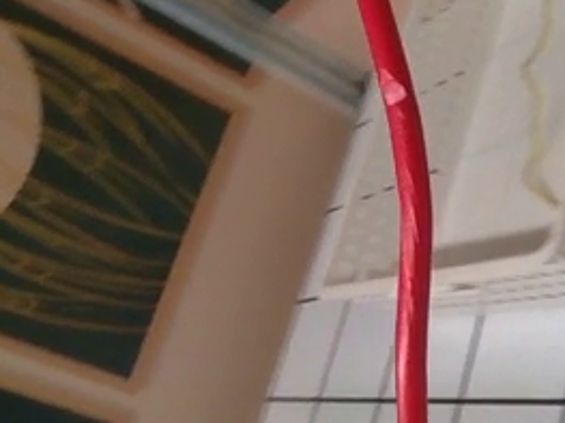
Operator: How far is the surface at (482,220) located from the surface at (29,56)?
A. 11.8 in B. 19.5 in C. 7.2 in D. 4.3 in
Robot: B
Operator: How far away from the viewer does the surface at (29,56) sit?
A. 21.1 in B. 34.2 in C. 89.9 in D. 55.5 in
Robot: B
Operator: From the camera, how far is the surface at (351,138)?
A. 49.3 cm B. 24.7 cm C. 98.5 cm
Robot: C
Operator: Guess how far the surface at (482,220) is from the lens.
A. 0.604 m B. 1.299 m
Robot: A
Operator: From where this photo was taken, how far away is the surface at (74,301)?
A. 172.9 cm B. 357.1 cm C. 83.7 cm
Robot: C
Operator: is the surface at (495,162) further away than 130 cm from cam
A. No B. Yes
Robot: A
